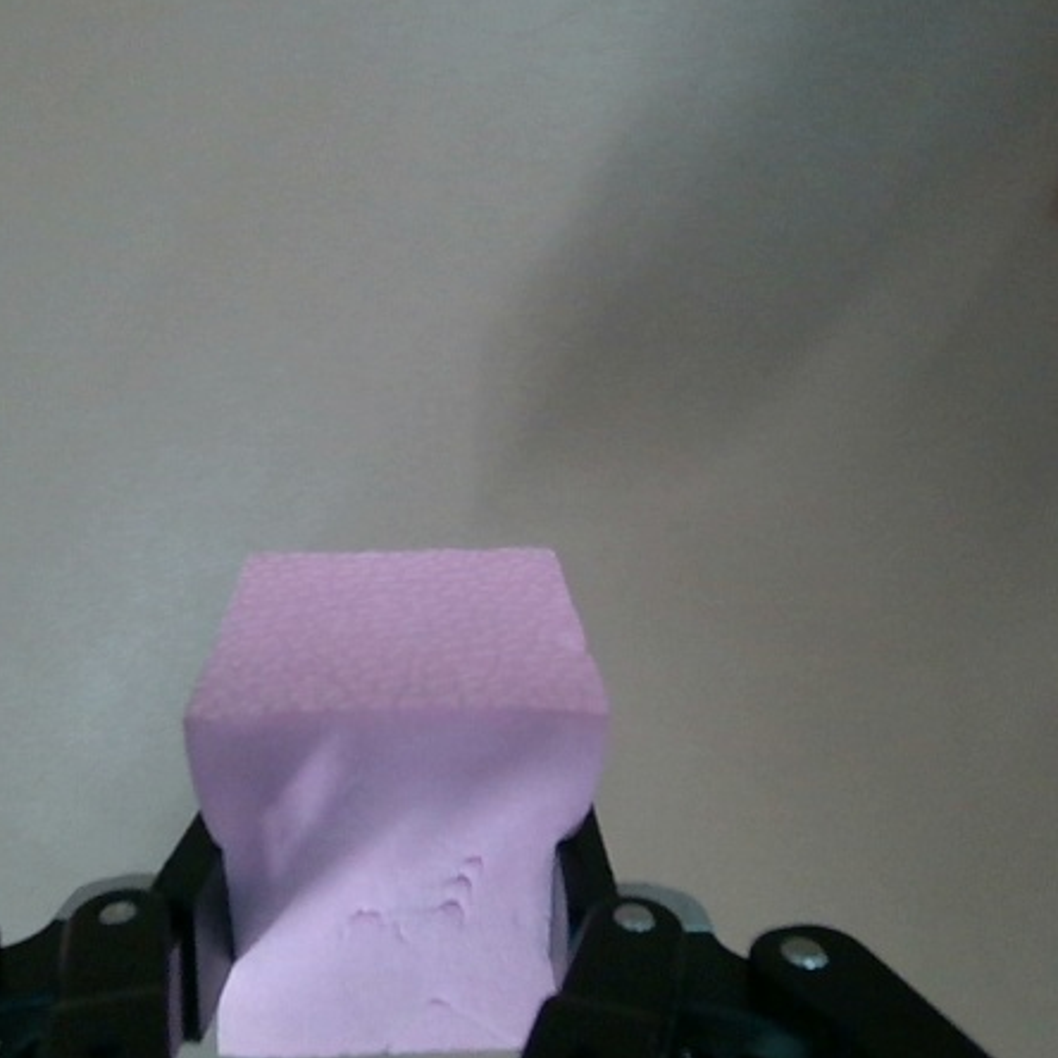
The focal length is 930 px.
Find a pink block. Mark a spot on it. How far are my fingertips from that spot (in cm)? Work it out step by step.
Where the fingertips would meet: pixel (399, 864), depth: about 16.4 cm
Pink block: pixel (399, 713), depth: about 13.0 cm
Ahead = object depth - fingertip depth = 13.0 - 16.4 = -3.4 cm
Right of the fingertips: about 0.2 cm
Down from the fingertips: about -3.4 cm
Distance = sqrt(ahead^2 + right^2 + down^2) = sqrt((-3.4)^2 + 0.2^2 + (-3.4)^2) = 4.8 cm
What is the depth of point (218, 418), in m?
0.32
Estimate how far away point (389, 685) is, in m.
0.14
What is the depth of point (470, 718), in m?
0.13
